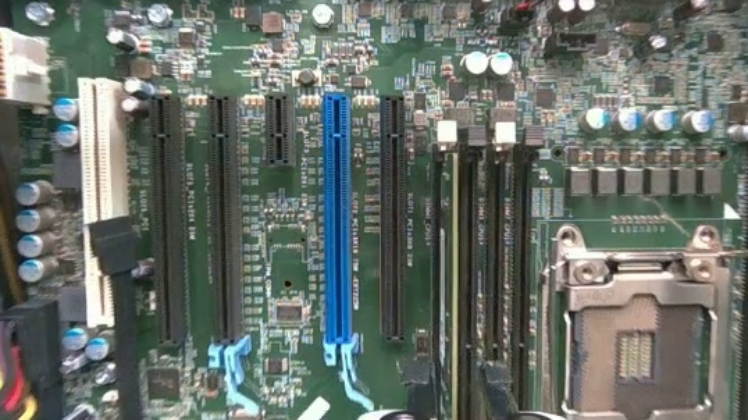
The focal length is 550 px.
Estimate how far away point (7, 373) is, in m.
0.17
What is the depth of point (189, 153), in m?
0.20
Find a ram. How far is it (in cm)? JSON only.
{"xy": [452, 270], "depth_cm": 20.7}
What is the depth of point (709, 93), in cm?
21.2
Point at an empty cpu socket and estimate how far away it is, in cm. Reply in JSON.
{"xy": [638, 341], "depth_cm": 21.4}
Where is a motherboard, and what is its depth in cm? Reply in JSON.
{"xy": [295, 63], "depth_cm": 20.1}
